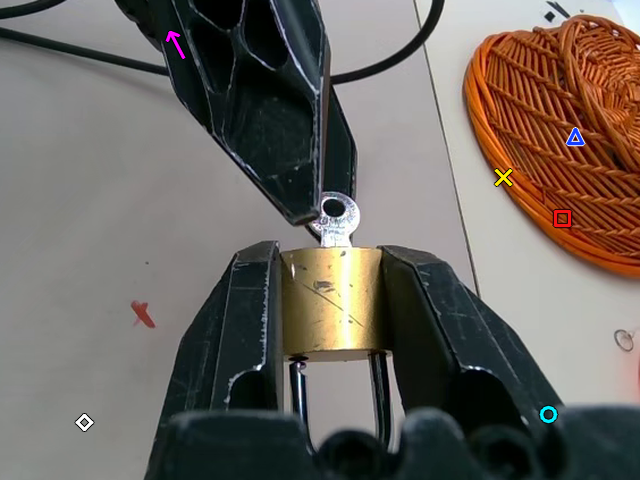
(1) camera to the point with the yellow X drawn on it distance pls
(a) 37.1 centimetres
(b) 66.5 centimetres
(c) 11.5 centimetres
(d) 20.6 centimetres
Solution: a
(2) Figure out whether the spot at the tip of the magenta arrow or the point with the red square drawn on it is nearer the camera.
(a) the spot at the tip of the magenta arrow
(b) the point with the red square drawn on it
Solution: a
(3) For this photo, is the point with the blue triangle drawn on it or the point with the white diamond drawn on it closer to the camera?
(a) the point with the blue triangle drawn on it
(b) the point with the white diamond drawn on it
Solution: b
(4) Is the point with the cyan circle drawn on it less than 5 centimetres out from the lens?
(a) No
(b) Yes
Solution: a
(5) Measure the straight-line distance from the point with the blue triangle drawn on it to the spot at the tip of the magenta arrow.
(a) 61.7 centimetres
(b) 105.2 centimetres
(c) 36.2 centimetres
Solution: c
